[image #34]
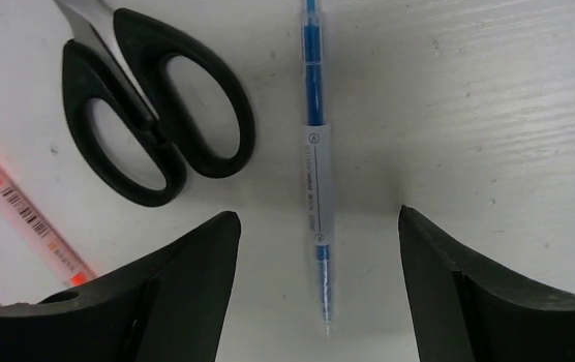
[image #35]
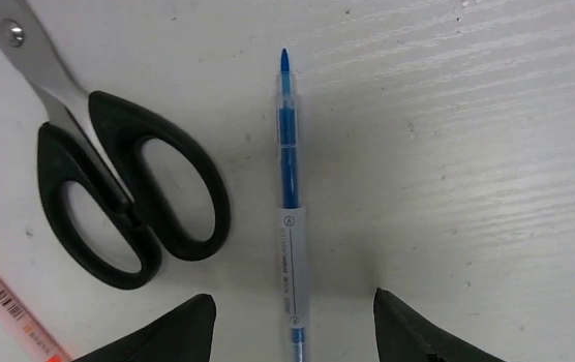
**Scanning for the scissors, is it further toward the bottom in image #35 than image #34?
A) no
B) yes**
B) yes

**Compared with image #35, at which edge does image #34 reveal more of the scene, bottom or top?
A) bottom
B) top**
A) bottom

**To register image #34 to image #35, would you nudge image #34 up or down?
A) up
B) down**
B) down

